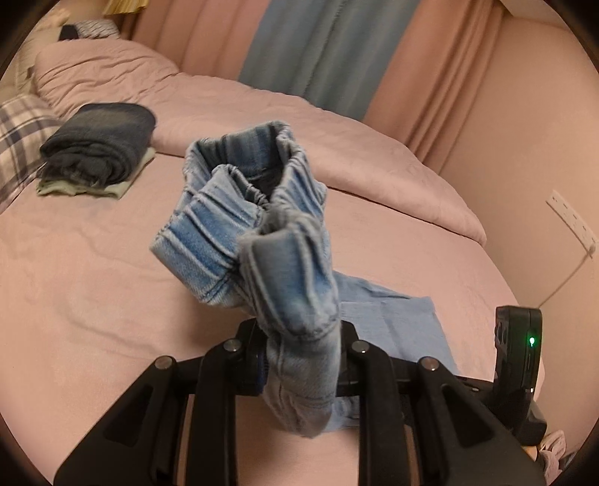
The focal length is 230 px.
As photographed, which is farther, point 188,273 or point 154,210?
point 154,210

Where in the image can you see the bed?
[75, 299]

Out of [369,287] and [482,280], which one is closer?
[369,287]

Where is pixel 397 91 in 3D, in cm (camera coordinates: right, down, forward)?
(57.5, -89.1, 101.4)

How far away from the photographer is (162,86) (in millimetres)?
550

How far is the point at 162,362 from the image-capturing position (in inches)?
2.55

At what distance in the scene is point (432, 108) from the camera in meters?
1.046

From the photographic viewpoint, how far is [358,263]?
1.170 ft

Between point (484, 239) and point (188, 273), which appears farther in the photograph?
point (484, 239)

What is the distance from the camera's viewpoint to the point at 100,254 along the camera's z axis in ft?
0.630

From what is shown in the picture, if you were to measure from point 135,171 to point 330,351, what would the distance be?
0.406 meters

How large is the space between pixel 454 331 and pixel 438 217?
1.338ft

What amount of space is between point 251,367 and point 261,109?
0.774 metres

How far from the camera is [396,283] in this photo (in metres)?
0.350

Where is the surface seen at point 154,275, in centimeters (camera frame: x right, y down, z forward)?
(-15.4, 3.2, 21.2)

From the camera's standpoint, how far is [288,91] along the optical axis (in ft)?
3.142

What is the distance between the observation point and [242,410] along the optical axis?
0.158 meters

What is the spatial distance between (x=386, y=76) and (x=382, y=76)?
0.020m
